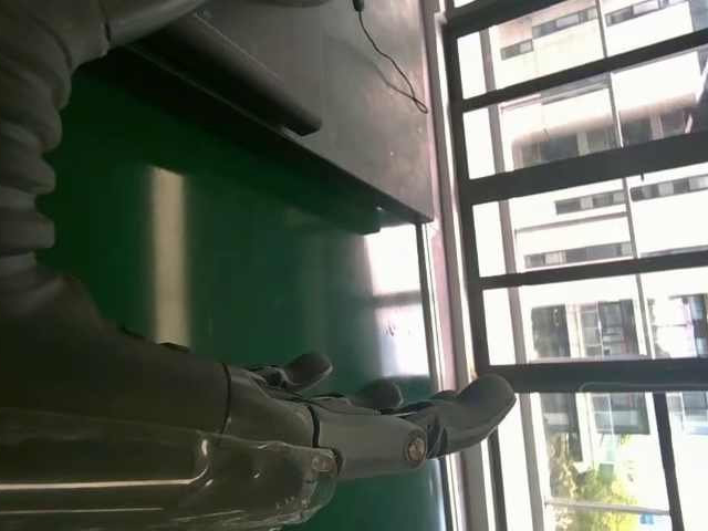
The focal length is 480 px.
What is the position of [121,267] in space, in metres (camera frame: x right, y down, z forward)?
(-0.177, 0.001, 0.372)

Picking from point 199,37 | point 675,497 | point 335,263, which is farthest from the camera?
point 675,497

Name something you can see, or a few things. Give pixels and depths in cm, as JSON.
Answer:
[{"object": "belt", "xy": [245, 277], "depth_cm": 48.3}]

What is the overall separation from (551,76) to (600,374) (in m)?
1.913

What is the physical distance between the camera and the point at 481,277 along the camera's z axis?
10.091 feet

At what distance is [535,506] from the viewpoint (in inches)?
112.53

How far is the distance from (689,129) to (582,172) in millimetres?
598

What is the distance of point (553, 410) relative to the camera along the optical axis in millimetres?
2853

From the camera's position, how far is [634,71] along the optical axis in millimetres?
2804

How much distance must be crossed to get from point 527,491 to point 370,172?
9.685 ft

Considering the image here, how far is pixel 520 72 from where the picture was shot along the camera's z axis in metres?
3.221

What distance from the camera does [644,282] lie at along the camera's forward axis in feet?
8.442

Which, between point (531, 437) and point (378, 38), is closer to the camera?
point (378, 38)

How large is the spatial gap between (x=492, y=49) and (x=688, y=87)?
1.310 meters

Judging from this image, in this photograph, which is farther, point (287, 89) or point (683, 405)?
point (683, 405)

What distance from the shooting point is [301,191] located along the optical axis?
57.7cm

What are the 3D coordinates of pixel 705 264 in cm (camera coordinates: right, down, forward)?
(187.4, -0.3, 241.8)

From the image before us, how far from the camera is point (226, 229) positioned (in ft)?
1.535
